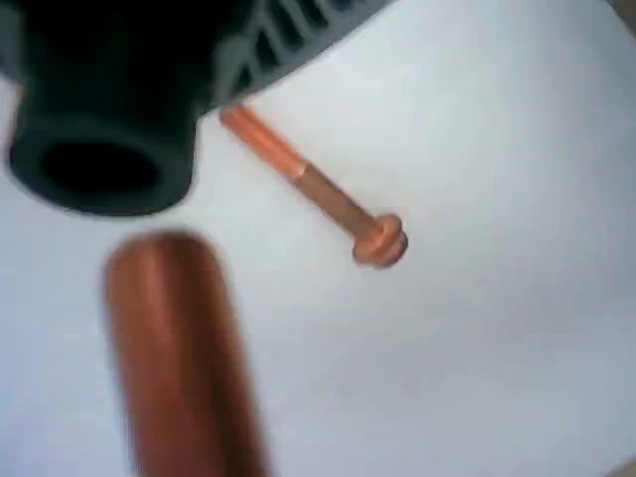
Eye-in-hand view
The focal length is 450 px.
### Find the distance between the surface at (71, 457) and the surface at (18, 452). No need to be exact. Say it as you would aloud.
Thirty-five millimetres

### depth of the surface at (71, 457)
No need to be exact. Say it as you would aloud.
Two hundred sixty-six millimetres

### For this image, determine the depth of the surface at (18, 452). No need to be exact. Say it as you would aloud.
Two hundred seventy millimetres

